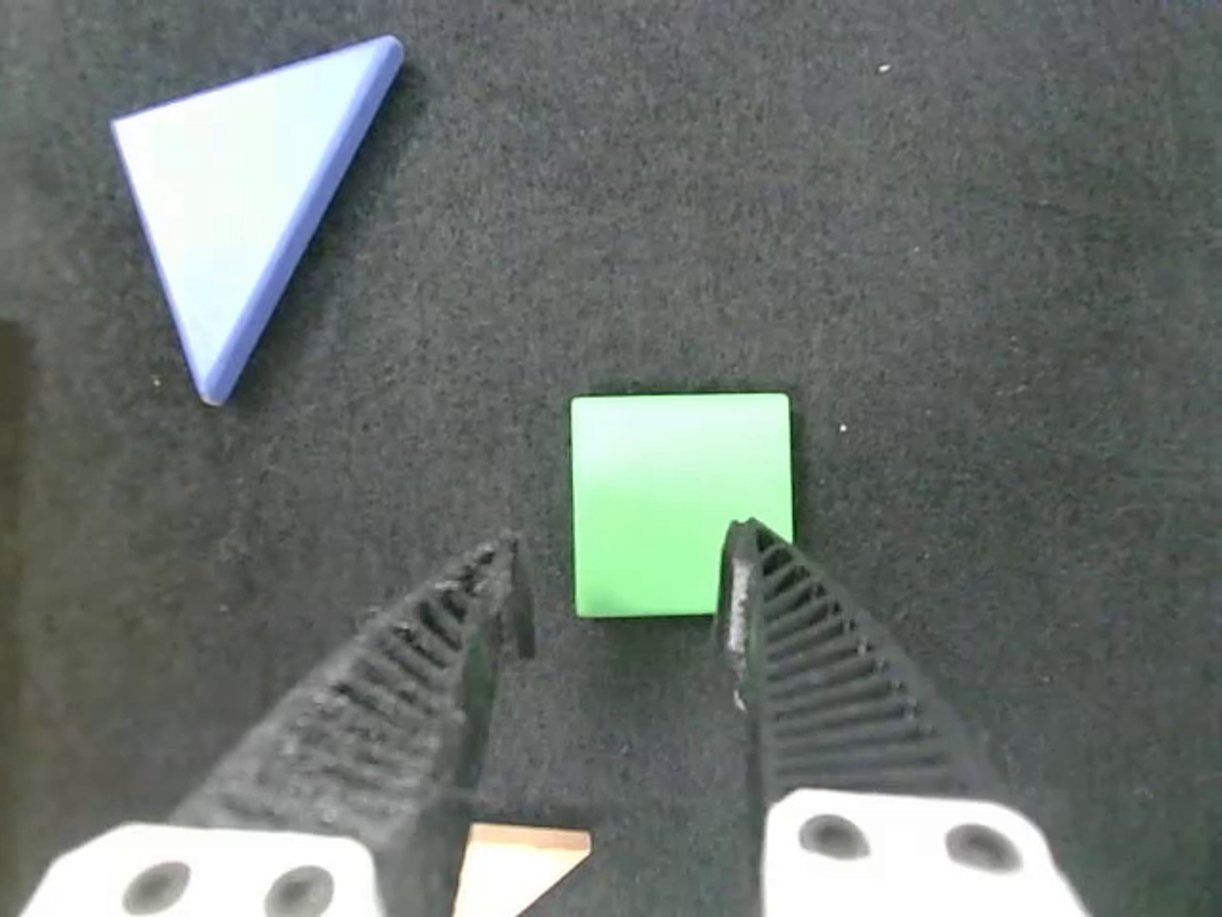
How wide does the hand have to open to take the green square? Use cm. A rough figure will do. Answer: That'd be about 4 cm.
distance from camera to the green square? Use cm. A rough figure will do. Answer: About 14 cm from the camera.
